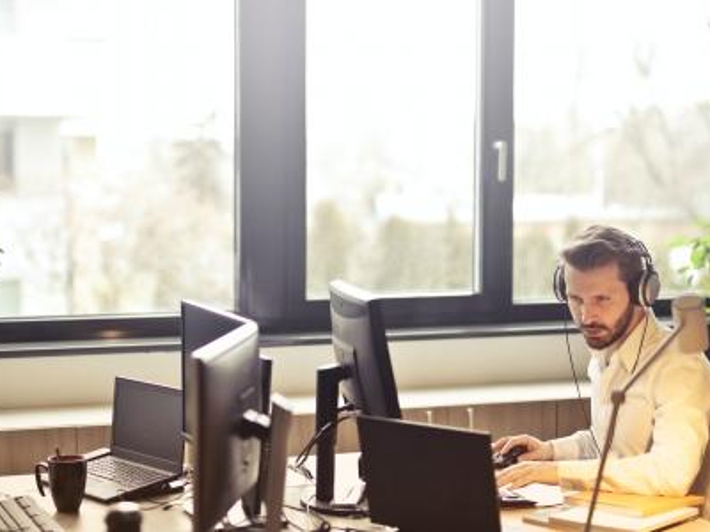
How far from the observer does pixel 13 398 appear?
12.2 ft

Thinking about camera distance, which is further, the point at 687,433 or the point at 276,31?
the point at 276,31

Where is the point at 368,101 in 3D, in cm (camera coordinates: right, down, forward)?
(4, -51, 421)

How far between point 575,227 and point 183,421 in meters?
1.99

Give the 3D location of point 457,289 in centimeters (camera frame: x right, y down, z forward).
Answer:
(33, 8, 439)

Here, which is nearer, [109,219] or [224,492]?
[224,492]

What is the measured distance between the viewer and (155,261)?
4.03 meters

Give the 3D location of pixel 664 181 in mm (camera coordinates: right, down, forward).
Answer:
(1029, -280, 4560)

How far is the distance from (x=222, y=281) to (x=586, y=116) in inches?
51.3

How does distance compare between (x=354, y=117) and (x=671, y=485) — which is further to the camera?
(x=354, y=117)

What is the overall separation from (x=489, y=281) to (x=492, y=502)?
219 cm

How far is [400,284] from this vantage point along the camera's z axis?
430 centimetres

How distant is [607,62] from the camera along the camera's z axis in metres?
4.45

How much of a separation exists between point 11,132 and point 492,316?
5.30ft

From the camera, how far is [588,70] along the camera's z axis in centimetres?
442

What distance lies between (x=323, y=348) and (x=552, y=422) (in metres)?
0.70

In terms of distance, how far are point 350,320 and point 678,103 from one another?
2.24 m

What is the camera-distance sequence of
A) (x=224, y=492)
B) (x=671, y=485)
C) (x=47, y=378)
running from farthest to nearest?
(x=47, y=378) > (x=671, y=485) > (x=224, y=492)

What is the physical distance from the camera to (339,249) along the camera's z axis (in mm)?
4211

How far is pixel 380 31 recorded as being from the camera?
4.22 m

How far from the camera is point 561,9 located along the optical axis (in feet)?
14.4

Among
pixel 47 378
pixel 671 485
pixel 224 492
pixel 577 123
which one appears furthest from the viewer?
pixel 577 123

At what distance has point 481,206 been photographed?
4.35m
